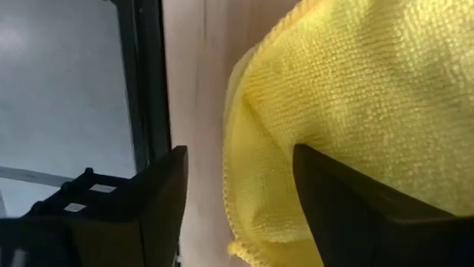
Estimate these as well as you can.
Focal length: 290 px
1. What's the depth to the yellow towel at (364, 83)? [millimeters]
96 mm
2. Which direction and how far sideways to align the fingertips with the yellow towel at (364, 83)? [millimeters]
Right: 39 mm
